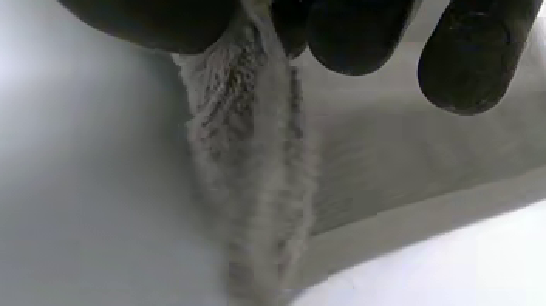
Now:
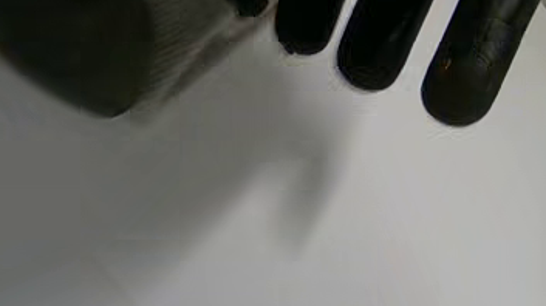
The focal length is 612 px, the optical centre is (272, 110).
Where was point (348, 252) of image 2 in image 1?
out of view
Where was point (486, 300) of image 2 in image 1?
out of view
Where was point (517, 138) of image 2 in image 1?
out of view
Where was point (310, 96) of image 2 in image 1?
out of view
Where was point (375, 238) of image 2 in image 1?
out of view
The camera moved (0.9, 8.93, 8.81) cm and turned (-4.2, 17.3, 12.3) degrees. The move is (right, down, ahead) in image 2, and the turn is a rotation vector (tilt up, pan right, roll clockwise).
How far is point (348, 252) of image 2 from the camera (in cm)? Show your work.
Same point in image 1: out of view, so can't triangulate
Depth ≈ 18.0 cm
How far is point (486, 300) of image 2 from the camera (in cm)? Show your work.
Same point in image 1: out of view, so can't triangulate
Depth ≈ 22.1 cm
